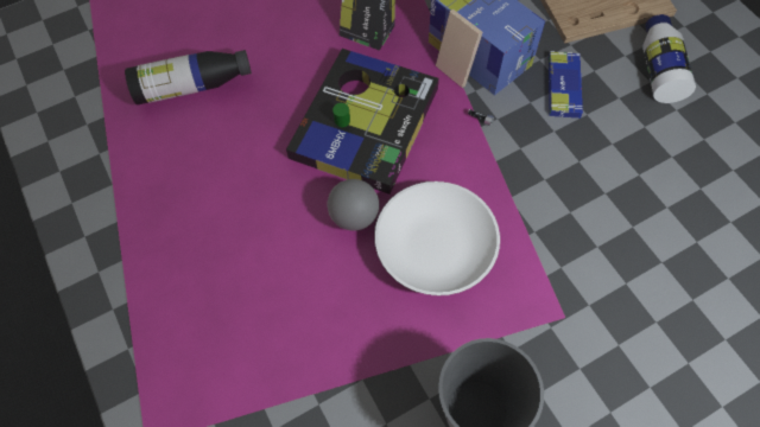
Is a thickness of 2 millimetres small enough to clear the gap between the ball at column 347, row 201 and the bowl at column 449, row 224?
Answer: Yes.
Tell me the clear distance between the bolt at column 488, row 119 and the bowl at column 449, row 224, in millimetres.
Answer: About 109 millimetres.
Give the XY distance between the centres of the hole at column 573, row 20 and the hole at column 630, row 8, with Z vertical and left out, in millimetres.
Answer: About 81 millimetres.
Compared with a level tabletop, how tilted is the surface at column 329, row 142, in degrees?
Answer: About 0°.
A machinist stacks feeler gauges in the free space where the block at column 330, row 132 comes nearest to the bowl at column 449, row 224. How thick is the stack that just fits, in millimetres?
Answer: About 19 millimetres.
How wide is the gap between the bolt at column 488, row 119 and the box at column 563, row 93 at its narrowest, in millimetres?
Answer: About 70 millimetres.
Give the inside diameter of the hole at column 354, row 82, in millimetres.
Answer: About 39 millimetres.
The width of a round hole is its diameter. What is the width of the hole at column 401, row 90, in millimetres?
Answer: About 19 millimetres.
